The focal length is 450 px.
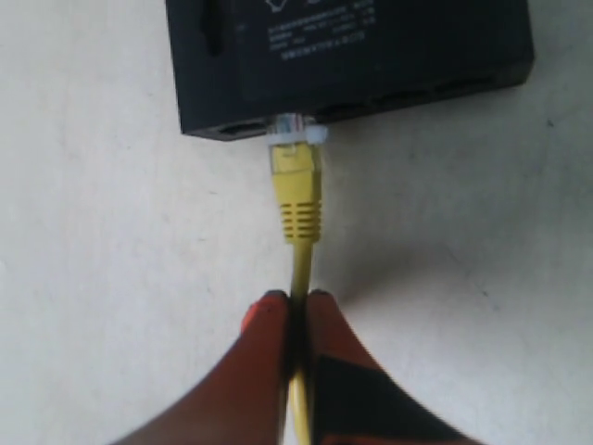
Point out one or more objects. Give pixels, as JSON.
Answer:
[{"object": "clear plug", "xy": [288, 128]}, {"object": "yellow ethernet cable", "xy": [302, 263]}]

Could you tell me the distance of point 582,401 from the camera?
4.33 inches

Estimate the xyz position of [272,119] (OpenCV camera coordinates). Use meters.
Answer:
(-0.005, -0.019, 0.106)

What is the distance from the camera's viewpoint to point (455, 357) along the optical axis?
120 millimetres

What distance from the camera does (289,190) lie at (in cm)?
10.7

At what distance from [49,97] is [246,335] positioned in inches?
5.31

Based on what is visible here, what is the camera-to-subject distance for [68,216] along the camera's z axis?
0.171 m

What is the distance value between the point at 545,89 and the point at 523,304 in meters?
0.052

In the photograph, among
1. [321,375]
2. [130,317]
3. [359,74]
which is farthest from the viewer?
[130,317]

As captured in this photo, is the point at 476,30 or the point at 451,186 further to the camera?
the point at 451,186

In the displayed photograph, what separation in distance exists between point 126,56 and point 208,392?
0.125m

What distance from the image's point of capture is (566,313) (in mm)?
110

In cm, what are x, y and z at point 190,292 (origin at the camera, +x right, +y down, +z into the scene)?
(-3.4, 3.0, 15.0)

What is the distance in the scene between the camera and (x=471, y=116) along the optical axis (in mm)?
114

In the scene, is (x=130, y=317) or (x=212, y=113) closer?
(x=212, y=113)

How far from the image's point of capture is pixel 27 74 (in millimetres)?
179

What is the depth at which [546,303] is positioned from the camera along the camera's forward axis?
0.365 ft

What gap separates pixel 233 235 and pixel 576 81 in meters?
0.099
